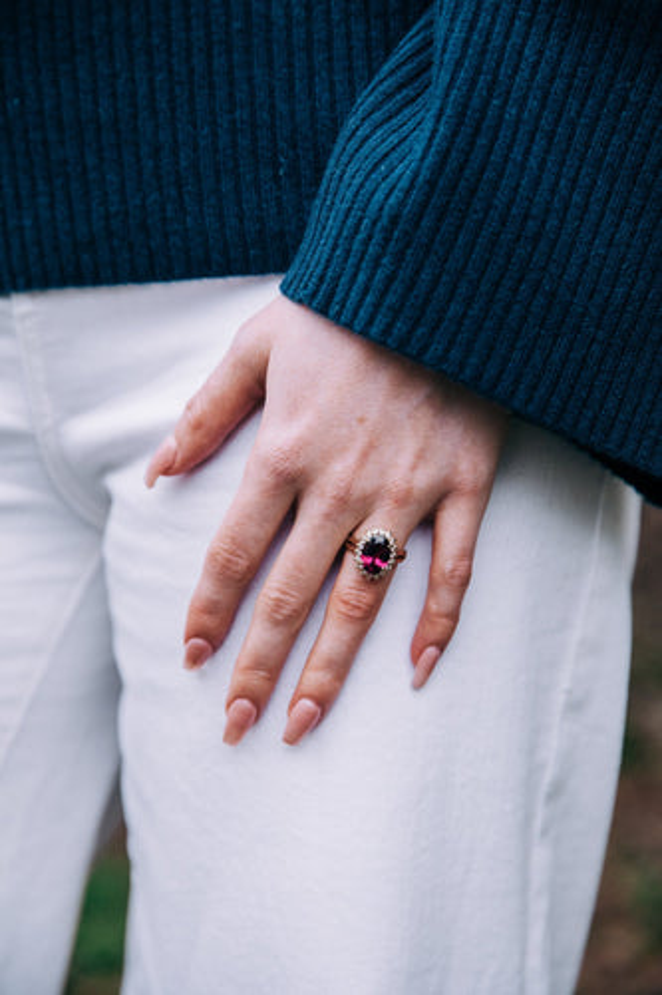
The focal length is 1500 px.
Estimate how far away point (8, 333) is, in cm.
53.3
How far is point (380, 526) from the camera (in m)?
0.471
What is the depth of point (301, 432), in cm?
46.9
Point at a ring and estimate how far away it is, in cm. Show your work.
Pixel: (374, 552)
Endpoints: (344, 546), (404, 558)
Size in the image = sqrt((404 - 344)^2 + (558 - 546)^2) = 61 px
True size ≈ 1.9 cm
Distance = focal length * true size / size in the image = 1500 * 1.9 / 61 = 46.7 cm
